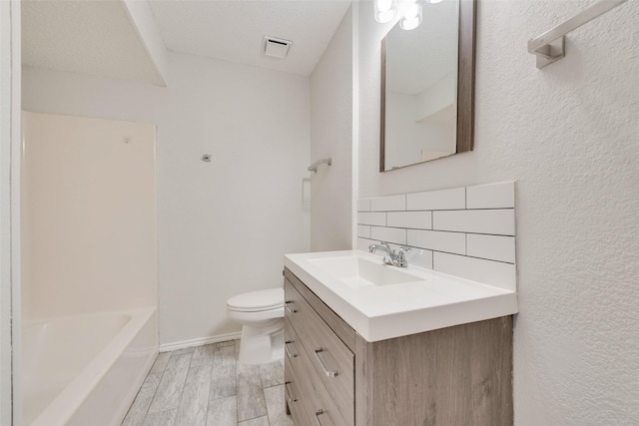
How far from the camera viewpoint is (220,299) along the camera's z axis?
2.06m

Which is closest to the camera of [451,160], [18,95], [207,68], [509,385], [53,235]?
[18,95]

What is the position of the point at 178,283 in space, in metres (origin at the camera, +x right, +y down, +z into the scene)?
(-1.08, 0.54, 1.96)

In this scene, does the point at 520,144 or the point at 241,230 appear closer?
the point at 520,144

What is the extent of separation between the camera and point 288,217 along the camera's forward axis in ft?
7.40

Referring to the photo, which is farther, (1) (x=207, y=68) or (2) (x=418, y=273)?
(1) (x=207, y=68)

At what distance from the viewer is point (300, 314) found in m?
1.00

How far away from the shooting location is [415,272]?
0.94 meters

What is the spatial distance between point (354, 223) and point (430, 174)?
606 millimetres

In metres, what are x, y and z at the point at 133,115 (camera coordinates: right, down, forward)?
(-1.35, -0.71, 1.86)

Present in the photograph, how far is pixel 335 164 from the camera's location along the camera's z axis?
1.76 metres

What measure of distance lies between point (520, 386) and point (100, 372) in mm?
1574

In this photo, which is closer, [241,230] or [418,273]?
[418,273]

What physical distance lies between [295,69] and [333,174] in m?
1.09

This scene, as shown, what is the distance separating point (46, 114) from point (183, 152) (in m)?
0.81

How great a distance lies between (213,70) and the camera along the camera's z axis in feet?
6.70

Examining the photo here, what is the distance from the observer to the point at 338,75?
1.72m

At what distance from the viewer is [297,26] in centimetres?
169

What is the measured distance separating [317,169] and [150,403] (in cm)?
181

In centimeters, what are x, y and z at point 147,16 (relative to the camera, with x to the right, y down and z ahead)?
(-101, -115, 150)

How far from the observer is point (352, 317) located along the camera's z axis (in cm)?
59

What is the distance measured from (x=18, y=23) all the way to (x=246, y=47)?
157cm

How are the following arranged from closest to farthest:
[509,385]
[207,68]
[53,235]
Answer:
[509,385] < [53,235] < [207,68]
